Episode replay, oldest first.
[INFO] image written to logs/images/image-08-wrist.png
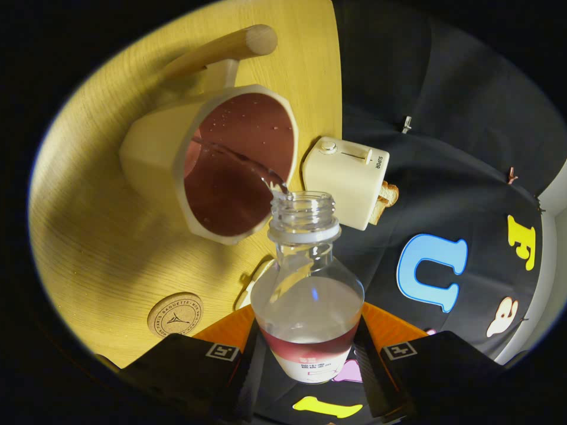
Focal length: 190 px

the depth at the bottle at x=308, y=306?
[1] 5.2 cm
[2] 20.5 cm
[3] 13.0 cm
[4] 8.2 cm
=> 4
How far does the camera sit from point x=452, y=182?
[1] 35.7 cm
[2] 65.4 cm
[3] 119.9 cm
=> 2
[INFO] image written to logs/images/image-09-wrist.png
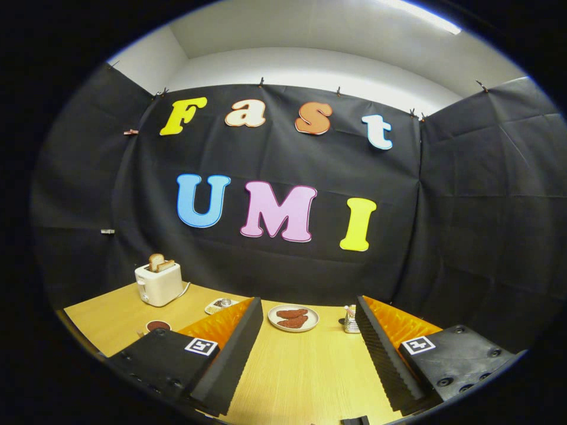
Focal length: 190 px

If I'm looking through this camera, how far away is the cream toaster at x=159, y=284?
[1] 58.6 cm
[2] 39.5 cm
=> 1
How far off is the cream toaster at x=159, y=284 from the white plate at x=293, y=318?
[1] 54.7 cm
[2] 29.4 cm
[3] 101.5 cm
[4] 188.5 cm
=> 1
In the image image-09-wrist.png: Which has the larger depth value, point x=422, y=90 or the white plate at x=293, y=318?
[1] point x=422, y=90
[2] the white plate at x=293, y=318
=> 1
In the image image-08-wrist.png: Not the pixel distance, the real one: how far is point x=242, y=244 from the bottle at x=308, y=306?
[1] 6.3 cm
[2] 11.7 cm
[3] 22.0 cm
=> 3
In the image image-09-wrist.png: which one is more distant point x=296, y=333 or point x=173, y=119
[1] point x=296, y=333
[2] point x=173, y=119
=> 2
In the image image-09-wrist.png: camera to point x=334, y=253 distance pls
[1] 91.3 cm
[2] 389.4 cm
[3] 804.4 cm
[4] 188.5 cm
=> 1
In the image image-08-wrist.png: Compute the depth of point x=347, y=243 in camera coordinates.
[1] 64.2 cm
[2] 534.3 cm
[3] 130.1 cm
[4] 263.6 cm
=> 1
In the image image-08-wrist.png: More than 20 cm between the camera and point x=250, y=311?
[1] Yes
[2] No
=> 2
